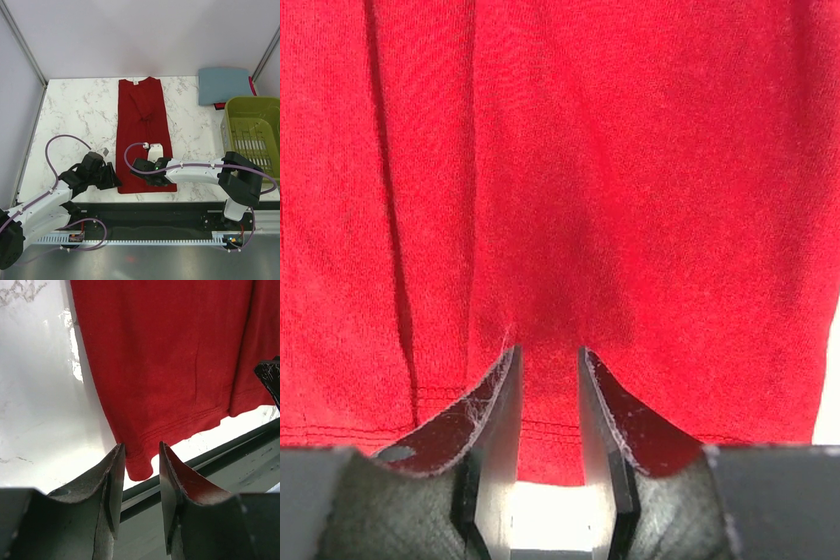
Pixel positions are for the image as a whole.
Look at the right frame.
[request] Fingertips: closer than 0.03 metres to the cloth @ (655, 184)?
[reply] No.
